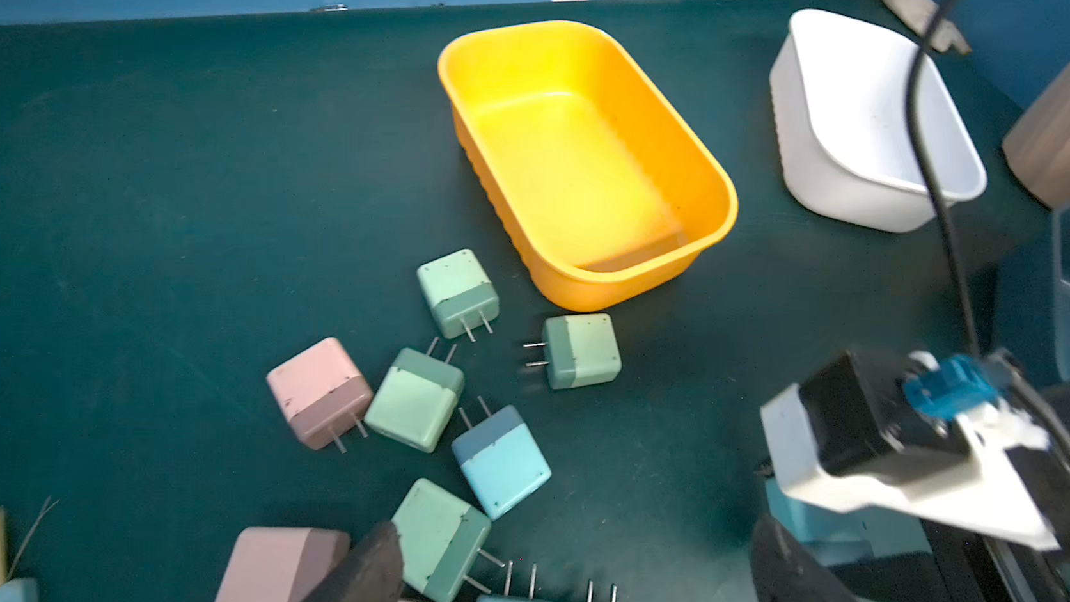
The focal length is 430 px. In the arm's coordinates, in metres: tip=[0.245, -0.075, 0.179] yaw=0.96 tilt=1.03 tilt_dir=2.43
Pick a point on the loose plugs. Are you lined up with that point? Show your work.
Loose plugs: pixel (416, 398)
Going straight down, the gripper lands at: (529, 542)
Offset right in the picture: about -0.069 m
Offset up in the picture: about 0.065 m
Picture right, in the arm's axes = (cos(yaw), sin(yaw)) = (cos(0.96), sin(0.96)) = (0.574, 0.819)
Picture up, in the arm's axes = (-sin(yaw), cos(yaw)) = (-0.819, 0.574)
Move = offset right * picture right + offset up * picture up = -0.069 * (0.574, 0.819) + 0.065 * (-0.819, 0.574) = (-0.093, -0.019) m
Goal = tip + move = (0.245, -0.075) + (-0.093, -0.019) = (0.152, -0.094) m
Distance to move = sqrt((-0.093)^2 + (-0.019)^2) = 0.095 m
Lined up (within 0.02 m)? 0.095 >= 0.02, so no
